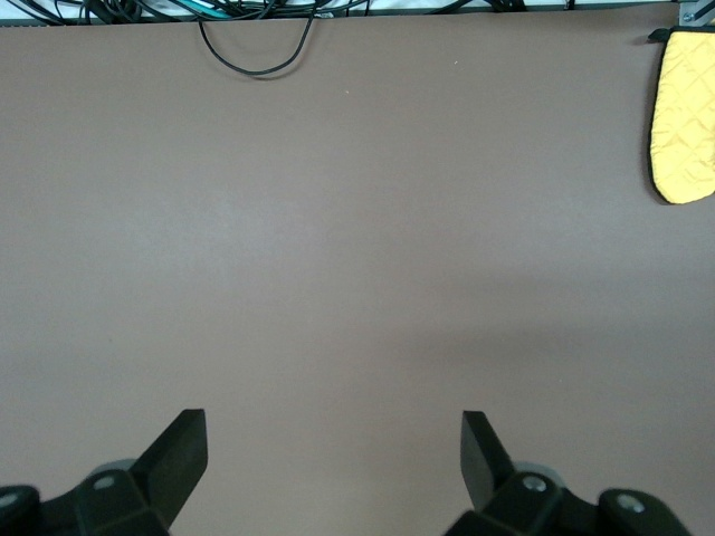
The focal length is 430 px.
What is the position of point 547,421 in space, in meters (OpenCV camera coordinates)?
(0.268, 0.213, 0.617)

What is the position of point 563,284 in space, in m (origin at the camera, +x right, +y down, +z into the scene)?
(0.286, 0.016, 0.610)

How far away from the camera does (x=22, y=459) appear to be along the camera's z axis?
630mm

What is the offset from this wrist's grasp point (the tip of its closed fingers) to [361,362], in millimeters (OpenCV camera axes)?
(11, 65, 452)

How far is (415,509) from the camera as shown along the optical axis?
0.625m

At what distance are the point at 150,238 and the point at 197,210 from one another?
79 millimetres

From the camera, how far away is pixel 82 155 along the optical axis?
0.612 metres

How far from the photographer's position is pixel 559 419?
2.024 ft

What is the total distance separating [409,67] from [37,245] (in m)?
0.588

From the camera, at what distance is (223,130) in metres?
0.608

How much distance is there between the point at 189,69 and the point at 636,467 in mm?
854

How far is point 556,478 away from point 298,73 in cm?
68.6

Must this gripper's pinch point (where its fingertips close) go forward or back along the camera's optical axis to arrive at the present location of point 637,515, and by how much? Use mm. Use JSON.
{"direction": "back", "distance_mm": 73}

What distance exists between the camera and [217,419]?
0.624 metres

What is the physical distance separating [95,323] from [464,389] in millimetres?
539

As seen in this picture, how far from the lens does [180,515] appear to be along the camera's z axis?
0.631 m

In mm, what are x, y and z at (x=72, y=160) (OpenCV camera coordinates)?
(-412, -161, 612)

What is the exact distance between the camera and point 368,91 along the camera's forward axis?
603mm

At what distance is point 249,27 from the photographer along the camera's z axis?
0.602 metres

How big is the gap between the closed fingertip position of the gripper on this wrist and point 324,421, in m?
0.484

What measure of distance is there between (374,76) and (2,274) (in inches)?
23.76

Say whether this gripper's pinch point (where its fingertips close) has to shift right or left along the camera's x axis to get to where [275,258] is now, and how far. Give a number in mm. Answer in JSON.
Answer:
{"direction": "left", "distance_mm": 111}
